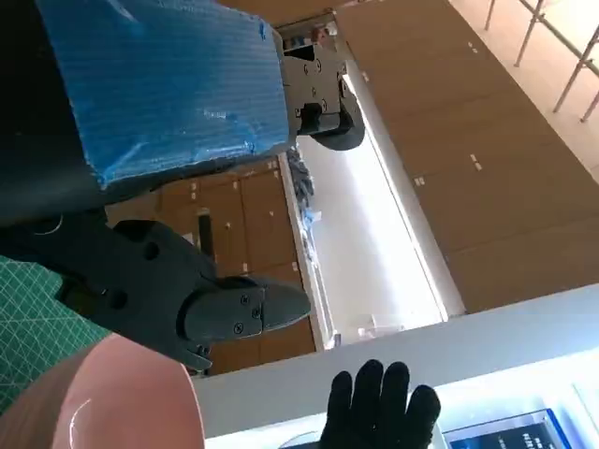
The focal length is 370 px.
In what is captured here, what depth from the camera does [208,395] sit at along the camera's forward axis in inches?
41.35

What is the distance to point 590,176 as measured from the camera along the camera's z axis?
5.726 ft

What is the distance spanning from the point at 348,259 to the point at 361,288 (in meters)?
0.178

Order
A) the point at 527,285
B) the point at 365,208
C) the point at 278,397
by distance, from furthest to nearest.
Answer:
the point at 365,208, the point at 527,285, the point at 278,397

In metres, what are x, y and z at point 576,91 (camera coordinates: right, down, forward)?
(1.758, -0.859, 2.299)

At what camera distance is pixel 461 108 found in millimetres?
2096

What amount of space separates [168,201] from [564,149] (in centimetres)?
212.8

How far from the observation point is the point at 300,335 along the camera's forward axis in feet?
5.266

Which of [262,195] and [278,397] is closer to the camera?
[278,397]

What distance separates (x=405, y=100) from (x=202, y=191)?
132.9 centimetres

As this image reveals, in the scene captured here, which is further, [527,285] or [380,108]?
[380,108]

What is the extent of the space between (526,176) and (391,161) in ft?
2.239

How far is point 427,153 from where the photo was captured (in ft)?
6.582

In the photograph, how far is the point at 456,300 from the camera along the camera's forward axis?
166.5 centimetres

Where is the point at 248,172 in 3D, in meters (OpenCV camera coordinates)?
(-0.287, -0.313, 2.120)

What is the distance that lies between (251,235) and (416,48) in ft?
5.484

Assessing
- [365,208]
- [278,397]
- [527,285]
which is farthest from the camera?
[365,208]

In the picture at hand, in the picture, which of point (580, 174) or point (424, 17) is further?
point (424, 17)

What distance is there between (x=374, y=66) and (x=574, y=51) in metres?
1.329

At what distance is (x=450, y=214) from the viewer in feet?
5.941

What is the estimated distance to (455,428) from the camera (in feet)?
3.100

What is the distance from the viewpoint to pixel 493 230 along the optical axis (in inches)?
67.60

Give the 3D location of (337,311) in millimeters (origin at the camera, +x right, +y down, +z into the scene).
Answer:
(203, 441, 1903)
